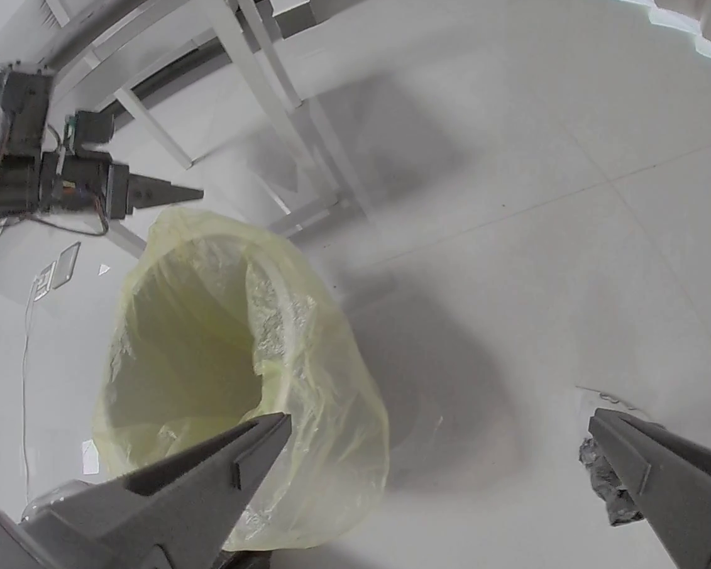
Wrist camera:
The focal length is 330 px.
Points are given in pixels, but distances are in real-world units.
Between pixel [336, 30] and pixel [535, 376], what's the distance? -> Approx. 116.5 cm.
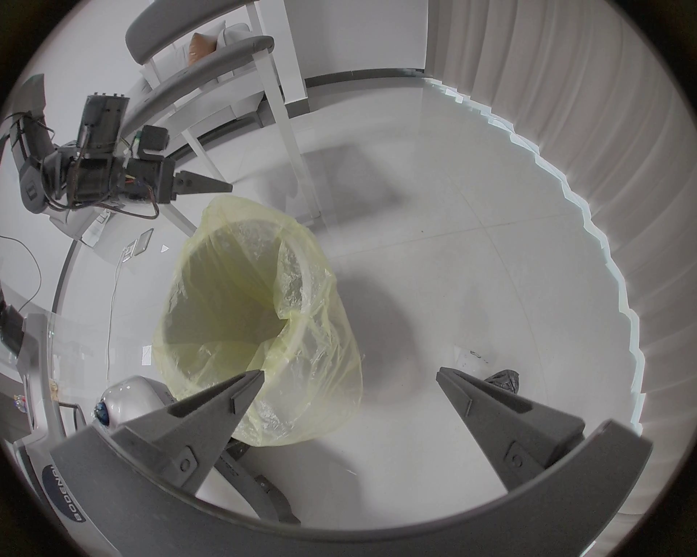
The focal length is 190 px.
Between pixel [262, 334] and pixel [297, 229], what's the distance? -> Approx. 27.4 cm.
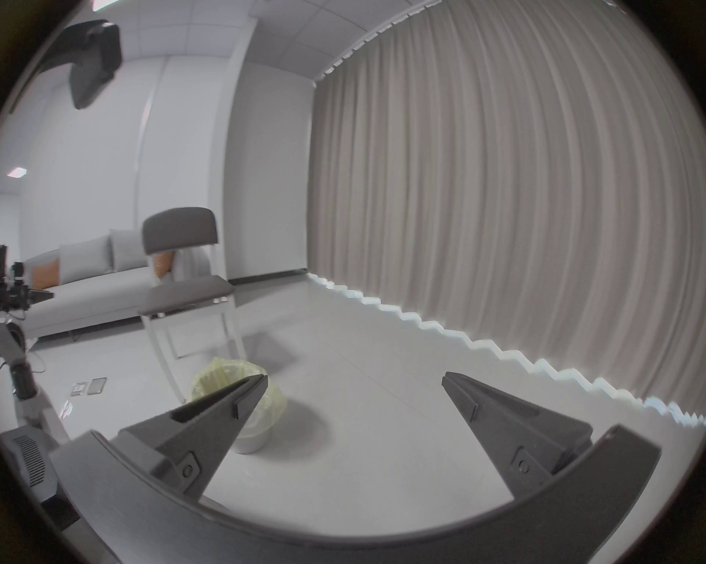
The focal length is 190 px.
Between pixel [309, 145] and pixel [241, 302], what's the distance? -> Approx. 218.0 cm.
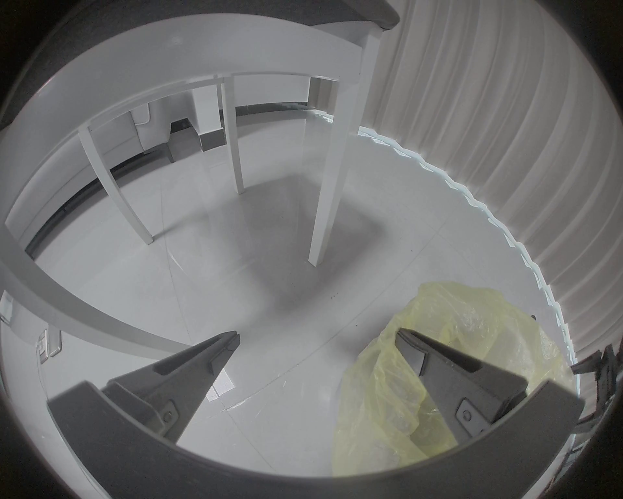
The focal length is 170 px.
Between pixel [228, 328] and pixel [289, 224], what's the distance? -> Approx. 30.6 cm.
